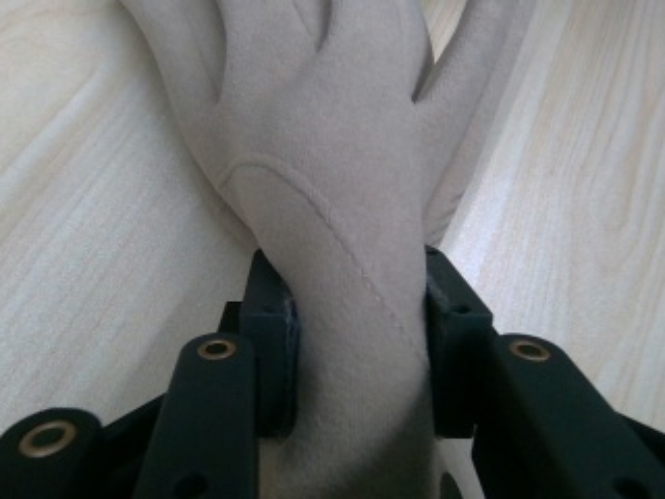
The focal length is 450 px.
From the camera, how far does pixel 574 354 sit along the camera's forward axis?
13.4cm

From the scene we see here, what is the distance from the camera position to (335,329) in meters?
0.080

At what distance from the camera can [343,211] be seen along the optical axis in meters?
0.084

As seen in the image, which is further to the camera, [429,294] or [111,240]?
[111,240]

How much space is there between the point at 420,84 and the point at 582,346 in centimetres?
9.0

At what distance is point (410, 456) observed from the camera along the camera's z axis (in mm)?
78

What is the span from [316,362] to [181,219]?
0.060m

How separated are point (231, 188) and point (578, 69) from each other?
14.3 centimetres

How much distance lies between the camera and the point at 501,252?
13.8cm

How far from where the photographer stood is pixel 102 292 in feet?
0.355

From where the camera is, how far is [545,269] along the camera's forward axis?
0.140 meters

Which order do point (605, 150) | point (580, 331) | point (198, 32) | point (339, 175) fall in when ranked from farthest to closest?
point (605, 150), point (580, 331), point (198, 32), point (339, 175)

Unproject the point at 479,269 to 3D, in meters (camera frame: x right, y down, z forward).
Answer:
(0.043, 0.006, 0.135)

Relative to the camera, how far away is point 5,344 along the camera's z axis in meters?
0.100

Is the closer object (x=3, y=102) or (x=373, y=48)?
(x=373, y=48)

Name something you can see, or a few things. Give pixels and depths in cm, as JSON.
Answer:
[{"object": "soft beige glove", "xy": [333, 134], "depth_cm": 8.7}]

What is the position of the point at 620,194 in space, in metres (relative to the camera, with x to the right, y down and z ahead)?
(0.096, -0.018, 0.155)

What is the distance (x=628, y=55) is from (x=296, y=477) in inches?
7.53
